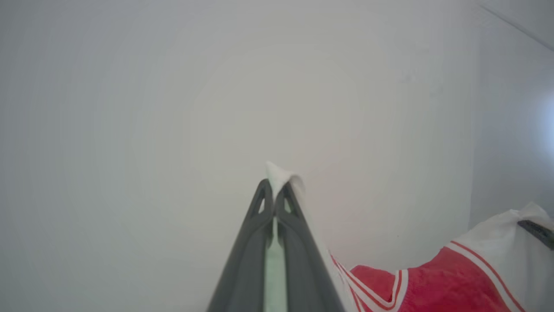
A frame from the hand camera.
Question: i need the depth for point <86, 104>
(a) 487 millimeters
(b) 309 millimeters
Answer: (b)

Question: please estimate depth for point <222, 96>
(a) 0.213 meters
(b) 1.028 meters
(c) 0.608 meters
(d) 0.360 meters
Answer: (d)

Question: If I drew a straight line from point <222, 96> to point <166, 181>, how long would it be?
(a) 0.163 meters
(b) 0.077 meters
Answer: (a)

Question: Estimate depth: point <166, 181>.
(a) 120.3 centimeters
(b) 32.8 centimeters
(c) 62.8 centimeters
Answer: (b)

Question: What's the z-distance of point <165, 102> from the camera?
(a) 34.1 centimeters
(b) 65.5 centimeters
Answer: (a)

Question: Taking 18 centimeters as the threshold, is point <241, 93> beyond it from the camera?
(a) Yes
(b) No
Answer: (a)

